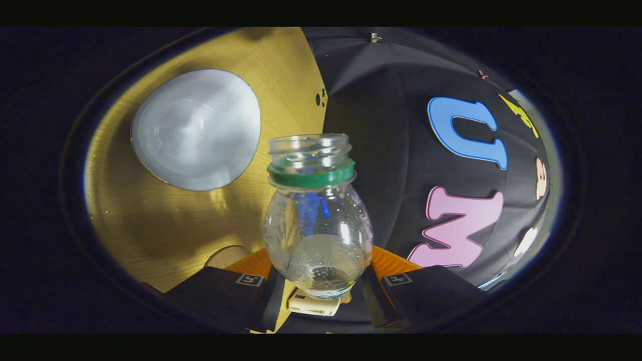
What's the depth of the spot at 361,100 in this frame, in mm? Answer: 416 millimetres
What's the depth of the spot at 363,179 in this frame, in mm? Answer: 408 millimetres
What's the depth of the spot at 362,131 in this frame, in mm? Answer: 411 millimetres
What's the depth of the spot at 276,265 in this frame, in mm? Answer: 87 millimetres
